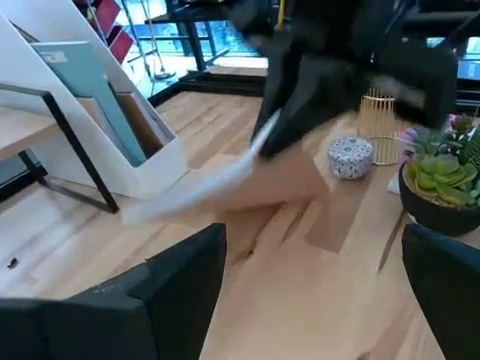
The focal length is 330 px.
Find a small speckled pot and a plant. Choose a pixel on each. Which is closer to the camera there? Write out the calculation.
Small speckled pot: pixel (349, 153), depth ≈ 45.0 cm
Plant: pixel (438, 179), depth ≈ 32.2 cm
Depths: 32.2 < 45.0
Closer to the camera: plant
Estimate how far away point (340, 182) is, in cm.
47.1
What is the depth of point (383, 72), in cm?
19.1
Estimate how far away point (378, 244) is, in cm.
37.2
